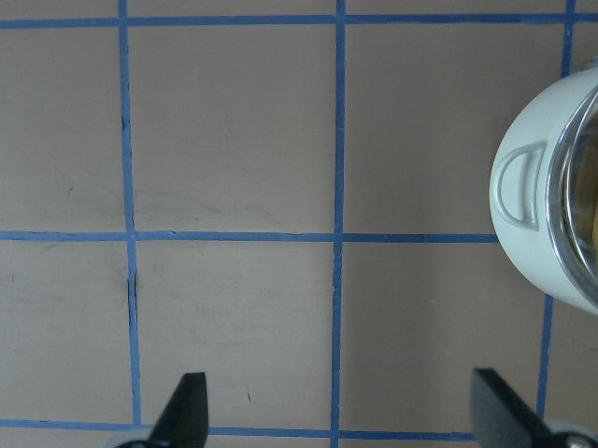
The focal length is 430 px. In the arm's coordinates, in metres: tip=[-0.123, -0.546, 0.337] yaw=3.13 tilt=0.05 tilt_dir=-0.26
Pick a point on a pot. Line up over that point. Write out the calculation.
Pot: pixel (545, 168)
Where the gripper would land: (326, 248)
Error right in the image ≈ 0.175 m
Error up in the image ≈ 0.084 m
Image right, in the arm's axes = (cos(yaw), sin(yaw)) = (cos(3.13), sin(3.13)) = (-1.000, 0.012)
Image up, in the arm's axes = (-sin(yaw), cos(yaw)) = (-0.012, -1.000)
Move = error right * image right + error up * image up = 0.175 * (-1.000, 0.012) + 0.084 * (-0.012, -1.000) = (-0.176, -0.082) m
Goal = tip + move = (-0.123, -0.546) + (-0.176, -0.082) = (-0.299, -0.628) m
Length of the move = sqrt((-0.176)^2 + (-0.082)^2) = 0.194 m
Lined up already (within 0.02 m)? 0.194 >= 0.02, so no
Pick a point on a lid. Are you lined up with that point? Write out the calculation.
Lid: pixel (574, 252)
Where the gripper would land: (326, 248)
Error right in the image ≈ 0.198 m
Error up in the image ≈ 0.016 m
Image right, in the arm's axes = (cos(yaw), sin(yaw)) = (cos(3.13), sin(3.13)) = (-1.000, 0.012)
Image up, in the arm's axes = (-sin(yaw), cos(yaw)) = (-0.012, -1.000)
Move = error right * image right + error up * image up = 0.198 * (-1.000, 0.012) + 0.016 * (-0.012, -1.000) = (-0.198, -0.014) m
Goal = tip + move = (-0.123, -0.546) + (-0.198, -0.014) = (-0.321, -0.560) m
Length of the move = sqrt((-0.198)^2 + (-0.014)^2) = 0.198 m
Lined up (within 0.02 m)? 0.198 >= 0.02, so no
